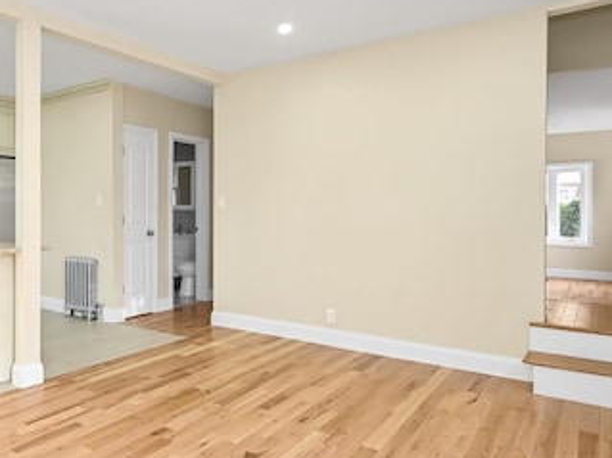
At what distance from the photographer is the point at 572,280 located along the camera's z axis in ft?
28.1

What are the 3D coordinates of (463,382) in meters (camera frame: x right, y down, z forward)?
(1.07, 1.11, 3.85)

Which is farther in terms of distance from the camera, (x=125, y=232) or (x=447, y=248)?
(x=125, y=232)

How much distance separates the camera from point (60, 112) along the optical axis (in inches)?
207

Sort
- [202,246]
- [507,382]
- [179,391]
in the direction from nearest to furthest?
[179,391] < [507,382] < [202,246]

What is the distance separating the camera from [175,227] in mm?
6778

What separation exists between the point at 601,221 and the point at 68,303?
815 cm

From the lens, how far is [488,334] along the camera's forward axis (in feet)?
13.4

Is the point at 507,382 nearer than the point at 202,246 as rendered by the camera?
Yes

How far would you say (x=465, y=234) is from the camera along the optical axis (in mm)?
4123

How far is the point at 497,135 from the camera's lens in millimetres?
4009

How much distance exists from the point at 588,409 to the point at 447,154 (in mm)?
1949

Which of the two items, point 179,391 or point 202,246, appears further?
point 202,246

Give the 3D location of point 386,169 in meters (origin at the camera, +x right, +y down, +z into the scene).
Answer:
(0.63, -0.52, 4.36)

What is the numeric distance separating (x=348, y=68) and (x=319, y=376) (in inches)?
106

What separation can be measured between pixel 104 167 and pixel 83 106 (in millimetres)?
821

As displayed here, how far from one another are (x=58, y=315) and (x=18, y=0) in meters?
3.56

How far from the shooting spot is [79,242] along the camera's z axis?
5.16 m

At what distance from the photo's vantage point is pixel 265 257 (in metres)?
4.91

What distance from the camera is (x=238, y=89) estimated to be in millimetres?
4999

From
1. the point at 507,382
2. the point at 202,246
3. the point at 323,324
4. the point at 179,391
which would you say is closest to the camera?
the point at 179,391

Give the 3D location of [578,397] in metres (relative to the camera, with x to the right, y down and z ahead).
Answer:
(1.70, 1.10, 3.65)

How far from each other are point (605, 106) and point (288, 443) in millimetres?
6401
